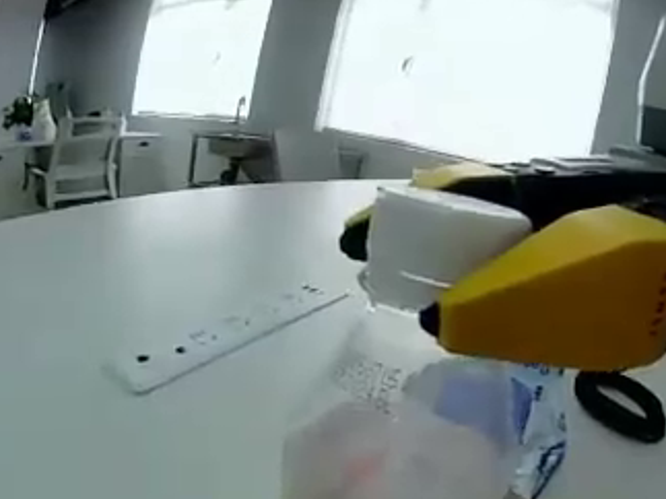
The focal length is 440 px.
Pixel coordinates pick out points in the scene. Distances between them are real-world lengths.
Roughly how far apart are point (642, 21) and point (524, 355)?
2674mm

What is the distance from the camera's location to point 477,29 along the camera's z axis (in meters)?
2.316

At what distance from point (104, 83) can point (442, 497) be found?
212.22 inches

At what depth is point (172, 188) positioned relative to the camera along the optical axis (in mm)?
3331

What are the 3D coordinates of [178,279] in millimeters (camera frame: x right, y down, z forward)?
(-181, 29, 485)

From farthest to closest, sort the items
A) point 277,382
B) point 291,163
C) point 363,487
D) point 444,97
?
point 444,97
point 291,163
point 277,382
point 363,487

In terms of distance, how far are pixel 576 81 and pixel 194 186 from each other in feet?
8.728

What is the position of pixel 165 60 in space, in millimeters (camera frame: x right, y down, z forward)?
(-1659, -1891, 3767)

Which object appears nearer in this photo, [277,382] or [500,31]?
[277,382]

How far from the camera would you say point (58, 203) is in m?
2.323

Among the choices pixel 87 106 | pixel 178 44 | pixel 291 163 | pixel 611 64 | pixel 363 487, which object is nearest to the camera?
pixel 363 487

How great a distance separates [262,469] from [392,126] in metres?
2.703

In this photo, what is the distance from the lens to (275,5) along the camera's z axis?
2.999 m

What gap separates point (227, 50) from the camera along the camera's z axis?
132.15 inches

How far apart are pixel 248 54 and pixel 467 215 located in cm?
362.7

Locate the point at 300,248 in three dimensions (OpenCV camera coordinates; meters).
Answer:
(-0.051, -0.002, 0.666)

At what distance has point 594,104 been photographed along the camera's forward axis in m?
2.006

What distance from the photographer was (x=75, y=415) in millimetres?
239

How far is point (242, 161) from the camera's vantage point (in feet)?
10.138

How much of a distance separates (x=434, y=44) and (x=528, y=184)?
275.8cm

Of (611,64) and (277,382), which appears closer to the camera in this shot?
(277,382)

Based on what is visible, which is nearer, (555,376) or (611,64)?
(555,376)

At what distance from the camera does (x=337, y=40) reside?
2.794m
